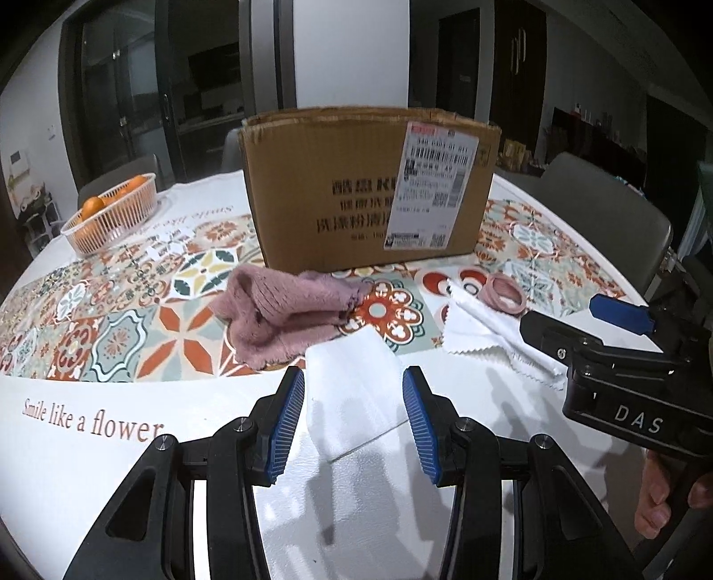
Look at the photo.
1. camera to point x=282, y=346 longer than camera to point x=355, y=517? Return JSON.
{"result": true}
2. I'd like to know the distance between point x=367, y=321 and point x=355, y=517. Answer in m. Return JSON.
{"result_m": 0.151}
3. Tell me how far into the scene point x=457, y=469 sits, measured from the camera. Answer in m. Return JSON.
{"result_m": 0.063}
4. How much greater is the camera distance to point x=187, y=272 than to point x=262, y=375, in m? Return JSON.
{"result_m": 0.095}
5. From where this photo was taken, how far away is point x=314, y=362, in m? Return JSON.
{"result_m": 0.197}
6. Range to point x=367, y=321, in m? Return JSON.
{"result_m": 0.228}
